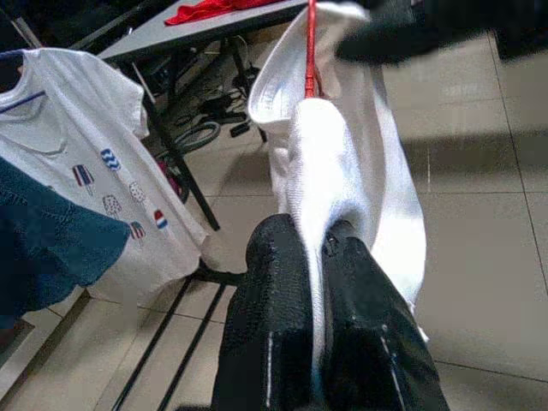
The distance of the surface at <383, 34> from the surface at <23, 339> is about 122.6 cm.
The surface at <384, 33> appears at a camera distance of 18.2 cm.
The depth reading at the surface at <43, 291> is 65.4 cm.
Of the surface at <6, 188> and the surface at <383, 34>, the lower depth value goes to the surface at <383, 34>.
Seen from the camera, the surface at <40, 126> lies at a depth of 66.2 cm.
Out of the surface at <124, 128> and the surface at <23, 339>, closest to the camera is the surface at <124, 128>.
